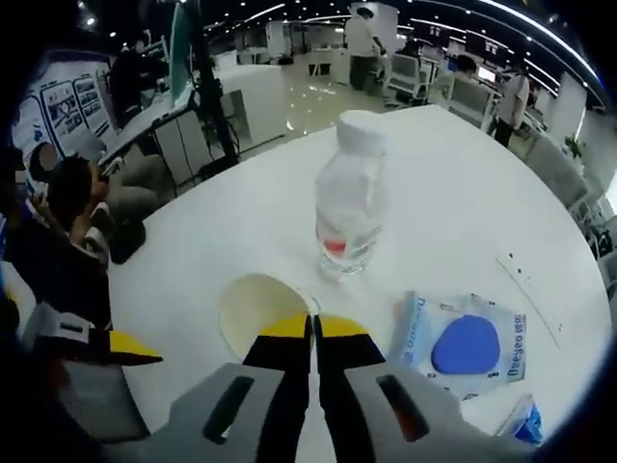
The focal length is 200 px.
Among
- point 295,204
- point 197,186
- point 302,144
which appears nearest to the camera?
point 295,204

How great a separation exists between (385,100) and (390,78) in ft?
1.781

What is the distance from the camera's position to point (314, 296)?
21.9 cm

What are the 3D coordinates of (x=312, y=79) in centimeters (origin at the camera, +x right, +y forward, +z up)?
(1.5, 364.8, 329.2)

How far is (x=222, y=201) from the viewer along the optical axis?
315 millimetres

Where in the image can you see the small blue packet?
[525, 422]

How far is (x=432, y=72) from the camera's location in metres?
2.019

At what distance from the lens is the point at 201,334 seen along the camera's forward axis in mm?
190

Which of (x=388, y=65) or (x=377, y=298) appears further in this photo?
(x=388, y=65)

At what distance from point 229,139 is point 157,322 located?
1.933 ft

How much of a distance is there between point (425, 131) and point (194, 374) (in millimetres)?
689

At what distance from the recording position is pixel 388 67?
1.849 metres

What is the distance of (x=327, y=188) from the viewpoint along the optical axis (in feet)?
0.447

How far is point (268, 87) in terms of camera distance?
1.412 meters

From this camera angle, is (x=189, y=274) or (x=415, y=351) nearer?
(x=415, y=351)

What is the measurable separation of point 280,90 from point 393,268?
5.968 feet

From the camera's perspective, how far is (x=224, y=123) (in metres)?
0.546

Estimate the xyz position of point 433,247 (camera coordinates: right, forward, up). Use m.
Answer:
(0.168, 0.246, -0.026)
